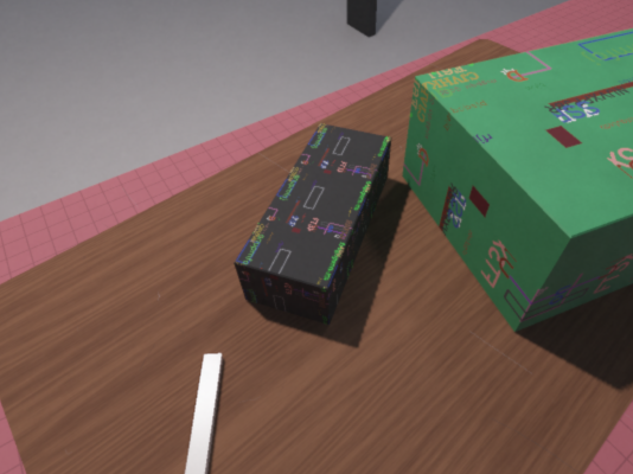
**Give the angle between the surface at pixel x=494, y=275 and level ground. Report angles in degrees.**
90 deg.

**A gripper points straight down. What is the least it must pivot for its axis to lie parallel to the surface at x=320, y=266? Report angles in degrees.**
90 deg.

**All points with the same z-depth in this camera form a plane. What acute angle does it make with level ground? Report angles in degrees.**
40 deg.

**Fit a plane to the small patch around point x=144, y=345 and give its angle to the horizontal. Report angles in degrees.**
0 deg.

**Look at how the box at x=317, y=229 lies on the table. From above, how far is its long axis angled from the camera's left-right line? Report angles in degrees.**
69 deg.

